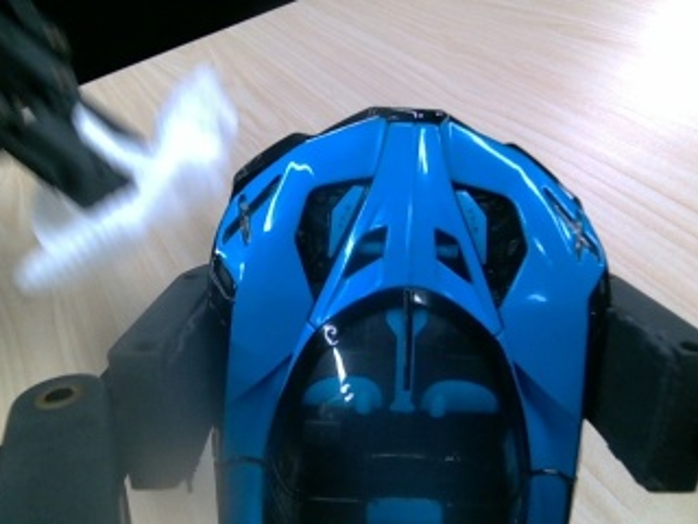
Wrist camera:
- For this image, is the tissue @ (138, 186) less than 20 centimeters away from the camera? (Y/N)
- Y
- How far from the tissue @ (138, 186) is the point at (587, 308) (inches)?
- 5.2 inches
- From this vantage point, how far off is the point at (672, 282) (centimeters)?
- 20.7 centimeters
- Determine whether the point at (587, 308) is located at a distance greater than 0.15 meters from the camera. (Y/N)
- N
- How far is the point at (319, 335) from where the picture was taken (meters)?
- 0.070 meters
